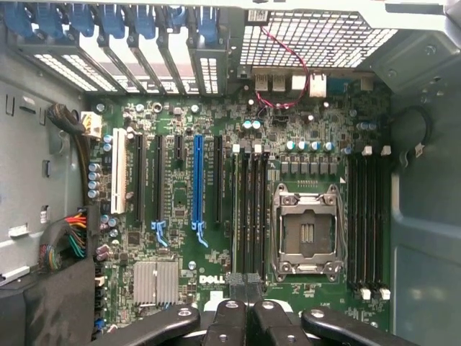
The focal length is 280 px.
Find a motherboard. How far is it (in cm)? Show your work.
Position in the image: (213, 189)
Endpoints: (101, 207), (388, 206)
Size in pixels = √((388 - 101)² + (207 - 206)²) = 287 px
Real size ≈ 30.8 cm
Depth = focal length · real size / size in pixels = 280 · 30.8 / 287 = 30.0 cm
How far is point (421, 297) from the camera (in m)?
0.261
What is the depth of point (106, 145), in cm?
29.4
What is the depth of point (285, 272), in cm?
29.7
